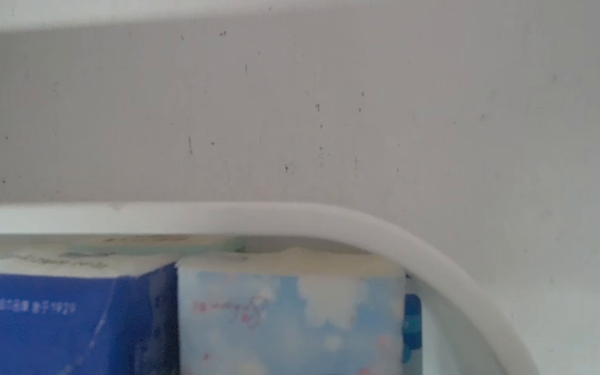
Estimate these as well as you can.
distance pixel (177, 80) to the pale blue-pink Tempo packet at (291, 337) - 10.6 cm.
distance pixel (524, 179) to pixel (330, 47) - 7.8 cm.
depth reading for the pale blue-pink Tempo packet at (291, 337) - 7.3 cm.
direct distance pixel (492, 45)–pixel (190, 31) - 10.5 cm.
